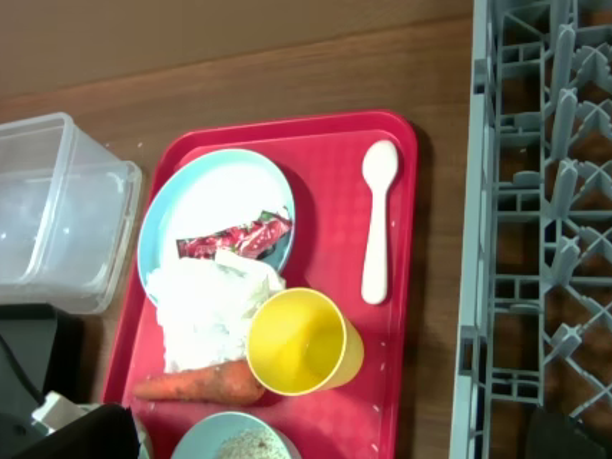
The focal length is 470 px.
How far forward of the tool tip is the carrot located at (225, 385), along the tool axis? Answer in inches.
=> 9.3 inches
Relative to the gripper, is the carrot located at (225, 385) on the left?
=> yes
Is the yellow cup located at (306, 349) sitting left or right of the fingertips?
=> left
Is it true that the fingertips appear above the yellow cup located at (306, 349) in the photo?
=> no
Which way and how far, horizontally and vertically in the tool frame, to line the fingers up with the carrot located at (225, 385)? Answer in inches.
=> 3.4 inches to the left / 7.4 inches down
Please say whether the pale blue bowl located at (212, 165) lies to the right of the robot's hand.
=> no
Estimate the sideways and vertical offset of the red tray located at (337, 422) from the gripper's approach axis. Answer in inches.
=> 0.3 inches to the right / 8.3 inches down
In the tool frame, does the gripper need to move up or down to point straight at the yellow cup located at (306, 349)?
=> down
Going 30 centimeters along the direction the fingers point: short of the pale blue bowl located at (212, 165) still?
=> yes
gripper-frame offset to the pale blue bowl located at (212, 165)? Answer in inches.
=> 5.0 inches to the left / 1.9 inches down / 16.8 inches forward
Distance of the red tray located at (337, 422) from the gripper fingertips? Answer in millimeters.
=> 305 millimeters
